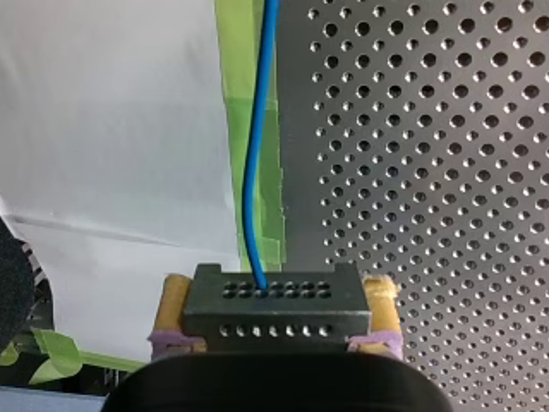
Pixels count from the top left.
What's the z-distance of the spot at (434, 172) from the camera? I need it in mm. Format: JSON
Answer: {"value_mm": 365}
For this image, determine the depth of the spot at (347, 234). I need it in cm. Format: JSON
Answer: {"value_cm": 41.8}
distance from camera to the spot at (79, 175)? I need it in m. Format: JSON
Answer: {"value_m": 0.486}
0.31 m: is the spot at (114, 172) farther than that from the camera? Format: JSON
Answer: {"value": true}
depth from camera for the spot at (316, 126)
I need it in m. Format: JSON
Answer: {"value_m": 0.370}
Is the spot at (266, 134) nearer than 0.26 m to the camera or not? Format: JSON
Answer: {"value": false}
